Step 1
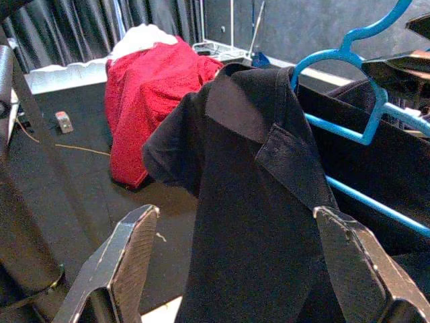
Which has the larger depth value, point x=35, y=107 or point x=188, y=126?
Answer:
Between point x=35, y=107 and point x=188, y=126, the one lying at greater depth is point x=35, y=107.
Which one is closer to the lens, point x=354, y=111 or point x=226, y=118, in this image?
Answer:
Between point x=354, y=111 and point x=226, y=118, the lens is nearest to point x=354, y=111.
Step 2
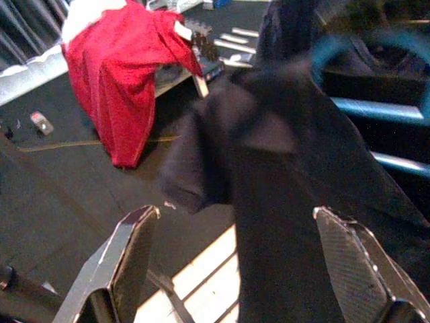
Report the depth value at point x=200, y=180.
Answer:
In camera coordinates, point x=200, y=180 has a depth of 309 millimeters.
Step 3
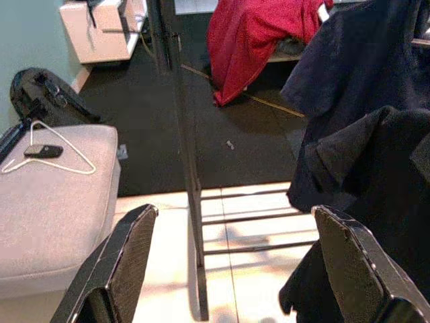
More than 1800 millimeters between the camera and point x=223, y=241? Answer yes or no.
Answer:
no
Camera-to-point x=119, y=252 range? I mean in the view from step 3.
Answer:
The z-distance from the camera to point x=119, y=252 is 78 millimeters.
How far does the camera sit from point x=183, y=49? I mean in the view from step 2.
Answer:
Measured from the camera, point x=183, y=49 is 1273 millimeters away.
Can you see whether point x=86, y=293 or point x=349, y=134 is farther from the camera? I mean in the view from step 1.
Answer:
Comparing how far point x=86, y=293 and point x=349, y=134 are from the camera, the farther is point x=349, y=134.
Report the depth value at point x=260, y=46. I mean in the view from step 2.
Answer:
Measured from the camera, point x=260, y=46 is 436 millimeters away.
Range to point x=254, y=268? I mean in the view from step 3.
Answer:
In camera coordinates, point x=254, y=268 has a depth of 936 millimeters.
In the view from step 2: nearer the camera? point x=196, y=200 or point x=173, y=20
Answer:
Between point x=196, y=200 and point x=173, y=20, the lens is nearest to point x=196, y=200.
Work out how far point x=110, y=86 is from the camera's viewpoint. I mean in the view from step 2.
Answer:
The estimated depth of point x=110, y=86 from the camera is 1235 millimeters.
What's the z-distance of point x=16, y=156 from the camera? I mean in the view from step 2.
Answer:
From the look of it, point x=16, y=156 is 428 millimeters from the camera.
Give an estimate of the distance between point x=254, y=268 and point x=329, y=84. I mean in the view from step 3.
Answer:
Going straight from point x=254, y=268 to point x=329, y=84 covers 663 millimeters.
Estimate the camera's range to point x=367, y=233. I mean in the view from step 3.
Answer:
Point x=367, y=233 is at a depth of 84 millimeters.
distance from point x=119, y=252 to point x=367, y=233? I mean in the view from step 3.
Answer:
The real-world distance between point x=119, y=252 and point x=367, y=233 is approximately 75 millimeters.
